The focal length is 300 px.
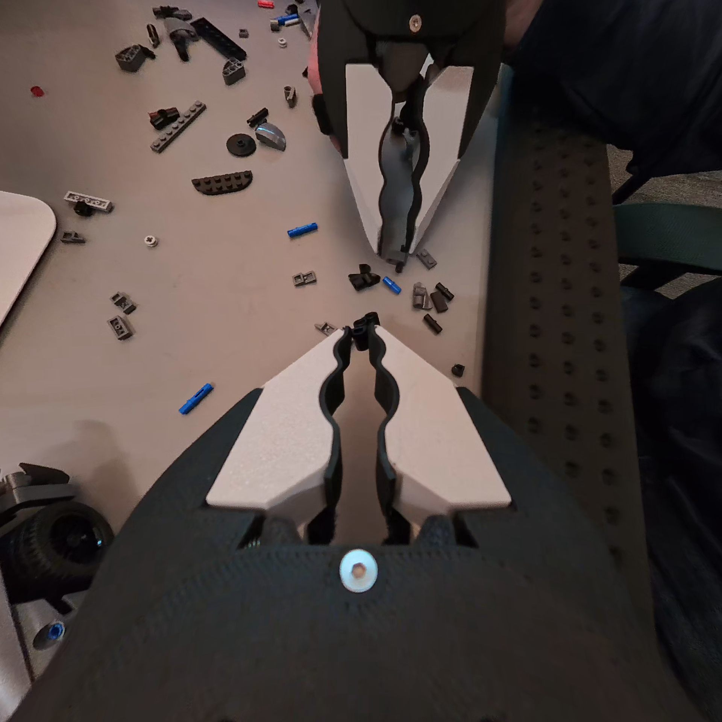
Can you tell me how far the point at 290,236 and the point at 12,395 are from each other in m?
0.207

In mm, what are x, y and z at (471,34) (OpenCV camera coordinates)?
(55, -162, 150)

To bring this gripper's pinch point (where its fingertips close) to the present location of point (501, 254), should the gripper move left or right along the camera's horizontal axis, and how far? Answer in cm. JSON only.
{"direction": "right", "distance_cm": 10.7}

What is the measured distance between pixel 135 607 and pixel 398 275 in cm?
22.6

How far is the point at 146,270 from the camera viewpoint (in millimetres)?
221

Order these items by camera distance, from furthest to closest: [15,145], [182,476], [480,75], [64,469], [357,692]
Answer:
1. [15,145]
2. [64,469]
3. [480,75]
4. [182,476]
5. [357,692]

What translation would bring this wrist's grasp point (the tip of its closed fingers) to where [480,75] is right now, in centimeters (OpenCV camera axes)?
(6.3, -13.5, 0.8)

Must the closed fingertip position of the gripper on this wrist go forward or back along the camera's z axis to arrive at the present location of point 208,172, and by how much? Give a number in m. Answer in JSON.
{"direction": "forward", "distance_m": 0.100}

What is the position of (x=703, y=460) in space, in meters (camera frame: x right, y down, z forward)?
(0.266, 0.077, 0.236)

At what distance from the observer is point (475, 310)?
0.233m

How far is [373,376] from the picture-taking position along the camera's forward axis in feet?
0.694

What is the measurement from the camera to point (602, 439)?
7.51 inches

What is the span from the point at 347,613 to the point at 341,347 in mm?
85

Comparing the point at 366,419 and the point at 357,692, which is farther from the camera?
the point at 366,419

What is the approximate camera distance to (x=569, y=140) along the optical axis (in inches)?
10.42

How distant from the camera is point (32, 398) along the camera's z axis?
0.190m

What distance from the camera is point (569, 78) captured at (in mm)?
243

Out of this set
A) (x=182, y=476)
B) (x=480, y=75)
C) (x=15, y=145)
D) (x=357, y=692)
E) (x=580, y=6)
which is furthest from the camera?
(x=15, y=145)

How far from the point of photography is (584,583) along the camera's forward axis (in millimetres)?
51

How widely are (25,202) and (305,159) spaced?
0.214 m

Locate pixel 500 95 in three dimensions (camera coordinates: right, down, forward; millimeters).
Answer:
(139, -265, 302)

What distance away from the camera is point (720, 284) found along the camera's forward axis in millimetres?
271

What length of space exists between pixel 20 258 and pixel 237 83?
0.771 feet

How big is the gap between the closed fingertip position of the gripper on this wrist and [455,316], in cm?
10.8

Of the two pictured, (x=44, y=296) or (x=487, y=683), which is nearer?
(x=487, y=683)

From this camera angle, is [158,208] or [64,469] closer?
[64,469]

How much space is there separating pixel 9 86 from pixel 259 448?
422mm
